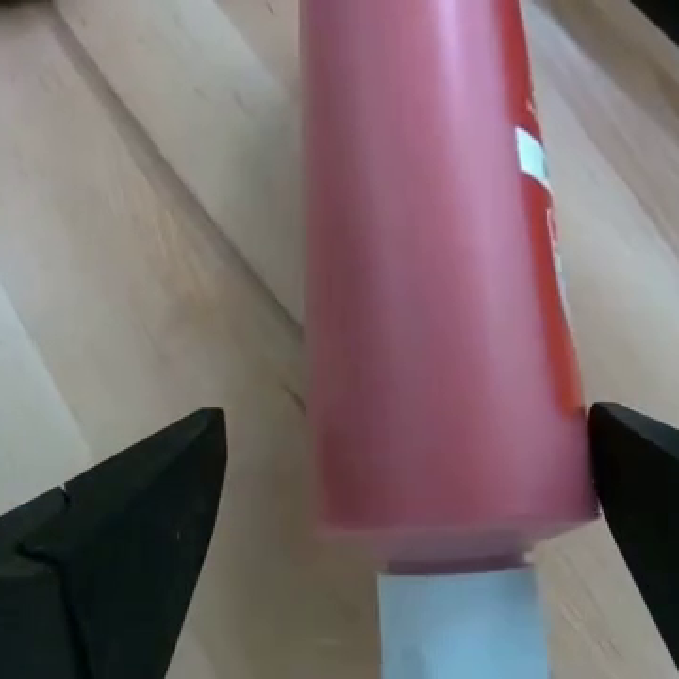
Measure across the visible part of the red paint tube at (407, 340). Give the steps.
Real span: about 4.4 cm
Edge pixels: (311, 350), (567, 325)
Span in pixels = sqrt((567 - 311)^2 + (350 - 325)^2) = 257 px
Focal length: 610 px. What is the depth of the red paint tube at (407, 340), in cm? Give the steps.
Distance from the camera = focal length * real span / span in pixels = 610 * 4.4 / 257 = 10.4 cm
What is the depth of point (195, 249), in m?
0.155
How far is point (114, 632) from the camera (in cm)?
6.8
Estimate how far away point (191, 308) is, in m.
0.150
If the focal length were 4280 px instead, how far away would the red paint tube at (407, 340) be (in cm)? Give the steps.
Distance from the camera = focal length * real span / span in pixels = 4280 * 4.4 / 257 = 73.3 cm
